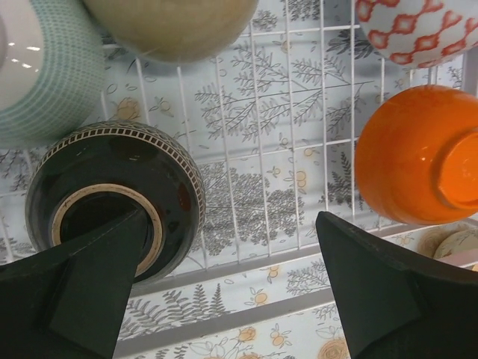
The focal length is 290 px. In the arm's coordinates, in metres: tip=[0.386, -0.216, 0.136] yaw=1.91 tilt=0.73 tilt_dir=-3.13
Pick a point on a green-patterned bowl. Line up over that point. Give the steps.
Green-patterned bowl: pixel (52, 59)
Where the gripper would land: (196, 178)
Gap right in the image ~ -0.083 m
Gap up in the image ~ 0.079 m
Image right, in the arm's axes = (cos(yaw), sin(yaw)) = (cos(1.91), sin(1.91)) = (-0.333, 0.943)
Image up, in the arm's axes = (-sin(yaw), cos(yaw)) = (-0.943, -0.333)
Move = gap right * image right + gap up * image up = -0.083 * (-0.333, 0.943) + 0.079 * (-0.943, -0.333) = (-0.047, -0.105) m
Goal = tip + move = (0.386, -0.216) + (-0.047, -0.105) = (0.339, -0.321) m
Distance to move = sqrt((-0.047)**2 + (-0.105)**2) = 0.115 m
Lined up before the move (within 0.02 m)? 0.115 >= 0.02, so no
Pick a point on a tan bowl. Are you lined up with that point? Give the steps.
Tan bowl: pixel (181, 31)
Where the gripper would land: (196, 178)
Gap right in the image ~ -0.019 m
Gap up in the image ~ 0.096 m
Image right, in the arm's axes = (cos(yaw), sin(yaw)) = (cos(1.91), sin(1.91)) = (-0.333, 0.943)
Image up, in the arm's axes = (-sin(yaw), cos(yaw)) = (-0.943, -0.333)
Move = gap right * image right + gap up * image up = -0.019 * (-0.333, 0.943) + 0.096 * (-0.943, -0.333) = (-0.084, -0.050) m
Goal = tip + move = (0.386, -0.216) + (-0.084, -0.050) = (0.302, -0.266) m
Distance to move = sqrt((-0.084)**2 + (-0.050)**2) = 0.098 m
Lined up (within 0.02 m)? 0.098 >= 0.02, so no
